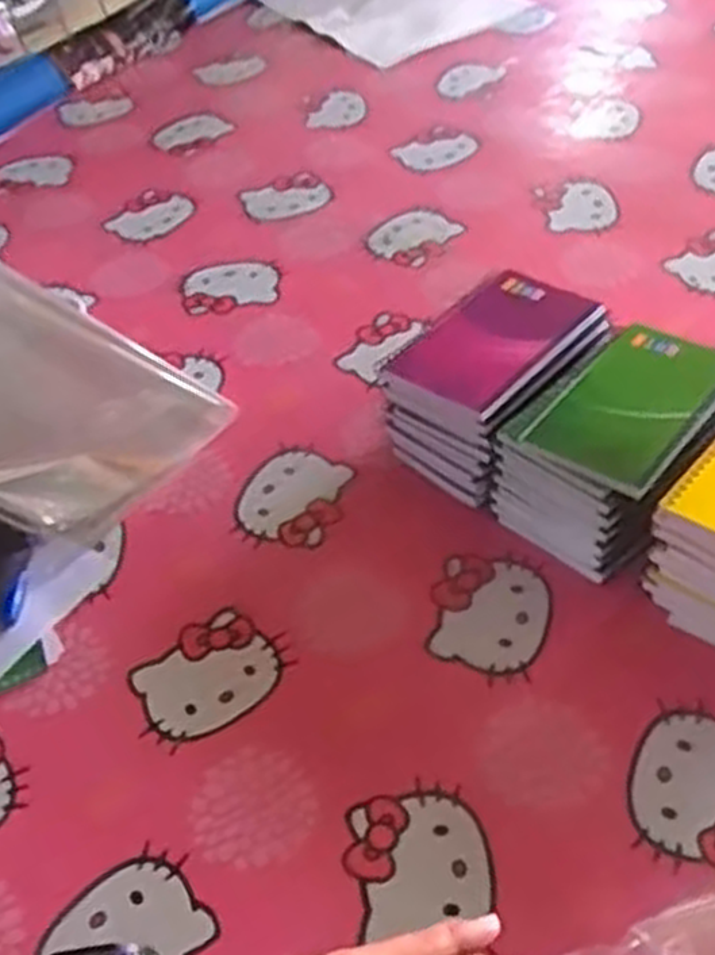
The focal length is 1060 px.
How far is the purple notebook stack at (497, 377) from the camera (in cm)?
70.9
